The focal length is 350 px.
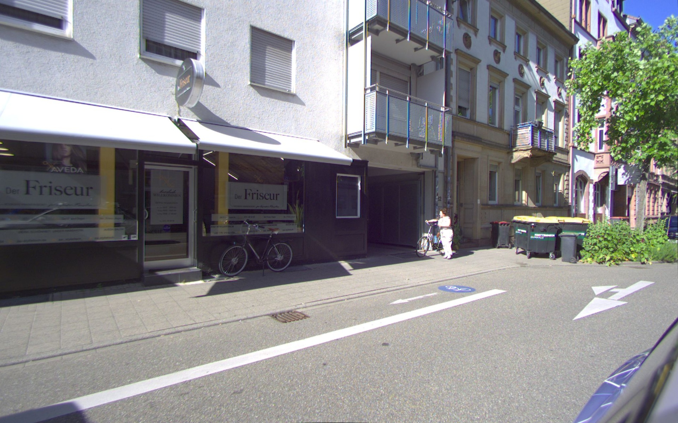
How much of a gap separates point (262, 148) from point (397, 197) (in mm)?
7935

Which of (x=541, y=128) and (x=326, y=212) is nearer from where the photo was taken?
(x=326, y=212)

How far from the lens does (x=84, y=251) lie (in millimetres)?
6173

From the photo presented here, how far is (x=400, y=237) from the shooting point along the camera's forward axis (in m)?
13.5

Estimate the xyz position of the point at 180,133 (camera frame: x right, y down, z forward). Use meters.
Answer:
(-2.54, -1.18, 5.81)

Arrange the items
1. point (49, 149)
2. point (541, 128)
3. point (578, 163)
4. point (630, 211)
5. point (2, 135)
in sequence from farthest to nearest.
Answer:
point (630, 211) → point (578, 163) → point (541, 128) → point (49, 149) → point (2, 135)

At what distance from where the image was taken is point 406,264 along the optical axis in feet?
30.9

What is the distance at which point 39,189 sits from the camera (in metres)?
5.81

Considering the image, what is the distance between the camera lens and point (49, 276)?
5865 millimetres

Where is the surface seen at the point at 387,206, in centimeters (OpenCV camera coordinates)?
(216, -4, 1415)

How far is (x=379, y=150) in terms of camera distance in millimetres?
10705

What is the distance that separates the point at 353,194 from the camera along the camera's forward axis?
10226 millimetres

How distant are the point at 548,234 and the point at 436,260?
425 cm

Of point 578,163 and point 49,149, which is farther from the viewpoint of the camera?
point 578,163

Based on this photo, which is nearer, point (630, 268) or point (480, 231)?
point (630, 268)

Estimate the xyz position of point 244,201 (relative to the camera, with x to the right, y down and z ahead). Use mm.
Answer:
(-2056, -132, 7980)

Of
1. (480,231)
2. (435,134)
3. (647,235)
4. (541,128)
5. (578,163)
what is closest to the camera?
(435,134)

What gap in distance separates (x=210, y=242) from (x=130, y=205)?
496 cm

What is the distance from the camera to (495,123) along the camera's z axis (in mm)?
15411

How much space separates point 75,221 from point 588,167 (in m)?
25.8

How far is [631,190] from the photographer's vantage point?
27.4 meters

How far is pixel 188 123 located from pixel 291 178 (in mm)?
2942

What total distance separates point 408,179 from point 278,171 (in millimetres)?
5227
